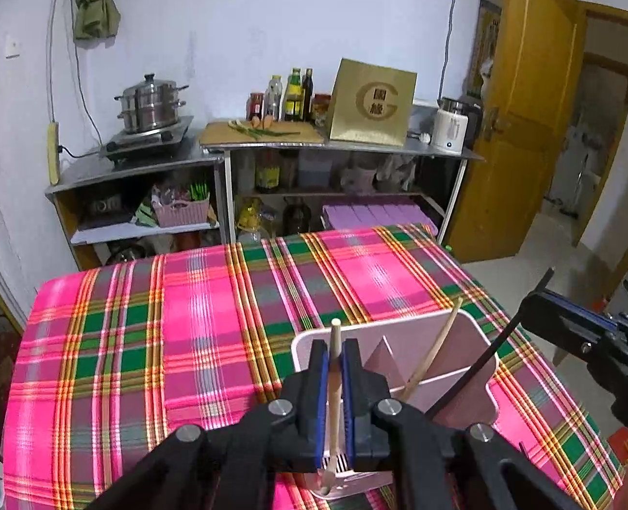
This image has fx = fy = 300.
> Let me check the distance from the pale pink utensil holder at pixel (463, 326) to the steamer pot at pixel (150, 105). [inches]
Approx. 45.6 in.
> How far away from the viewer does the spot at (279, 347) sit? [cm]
Approx. 34.7 cm.
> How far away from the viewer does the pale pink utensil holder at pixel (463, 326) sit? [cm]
Approx. 22.1 cm.
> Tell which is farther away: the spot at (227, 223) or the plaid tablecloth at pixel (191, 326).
The spot at (227, 223).
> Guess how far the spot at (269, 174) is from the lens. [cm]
Approx. 135.2 cm.
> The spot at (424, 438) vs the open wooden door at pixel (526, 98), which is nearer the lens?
The spot at (424, 438).
